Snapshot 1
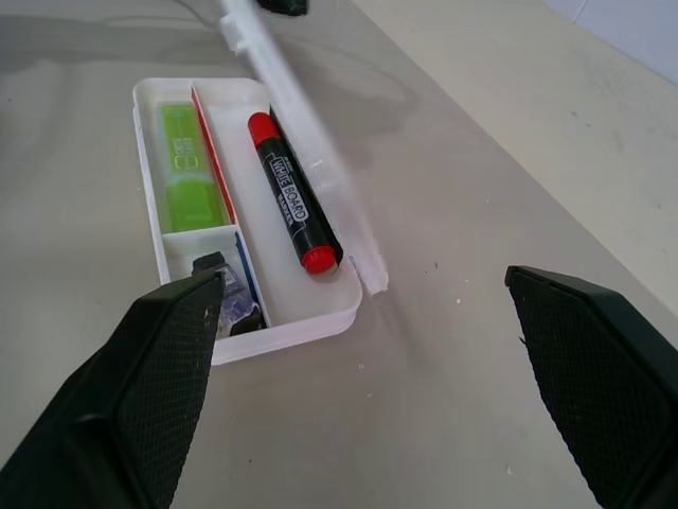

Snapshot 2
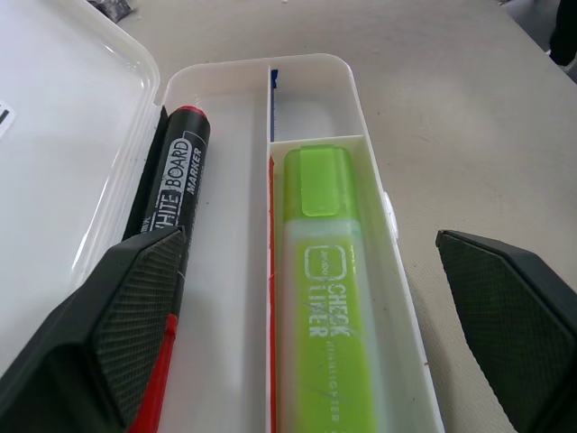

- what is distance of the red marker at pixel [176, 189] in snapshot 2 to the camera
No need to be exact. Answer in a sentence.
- The red marker at pixel [176, 189] in snapshot 2 has a depth from the camera of 0.13 m.
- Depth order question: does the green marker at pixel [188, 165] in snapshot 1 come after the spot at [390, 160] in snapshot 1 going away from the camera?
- no
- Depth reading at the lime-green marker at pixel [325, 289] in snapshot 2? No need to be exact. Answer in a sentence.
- The distance between the lens and the lime-green marker at pixel [325, 289] in snapshot 2 is 0.10 m.
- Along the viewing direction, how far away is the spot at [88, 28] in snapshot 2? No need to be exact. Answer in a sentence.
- The distance from the camera to the spot at [88, 28] in snapshot 2 is 0.15 m.
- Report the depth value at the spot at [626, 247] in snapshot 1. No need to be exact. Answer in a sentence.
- The camera is separated from the spot at [626, 247] in snapshot 1 by 0.29 m.
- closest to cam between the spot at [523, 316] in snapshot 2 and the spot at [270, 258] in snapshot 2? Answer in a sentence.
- Looking at the spot at [523, 316] in snapshot 2 and the spot at [270, 258] in snapshot 2, what sits nearer the lens is the spot at [523, 316] in snapshot 2.
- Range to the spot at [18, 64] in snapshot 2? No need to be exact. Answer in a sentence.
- The distance between the lens and the spot at [18, 64] in snapshot 2 is 0.12 m.
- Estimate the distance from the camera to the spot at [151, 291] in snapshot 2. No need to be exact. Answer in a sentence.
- The camera sees the spot at [151, 291] in snapshot 2 at a depth of 0.08 m.
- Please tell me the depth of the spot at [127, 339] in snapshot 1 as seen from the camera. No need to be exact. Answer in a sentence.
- From the look of it, the spot at [127, 339] in snapshot 1 is 0.07 m from the camera.
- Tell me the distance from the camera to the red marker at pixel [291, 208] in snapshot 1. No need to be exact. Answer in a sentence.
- The camera is separated from the red marker at pixel [291, 208] in snapshot 1 by 0.23 m.
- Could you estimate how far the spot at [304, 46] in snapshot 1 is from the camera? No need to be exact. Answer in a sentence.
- Along the camera's viewing axis, the spot at [304, 46] in snapshot 1 is 0.37 m out.
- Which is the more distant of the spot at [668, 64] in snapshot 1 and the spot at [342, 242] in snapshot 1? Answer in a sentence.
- From the camera's viewpoint, the farther of the spot at [668, 64] in snapshot 1 and the spot at [342, 242] in snapshot 1 is the spot at [668, 64] in snapshot 1.
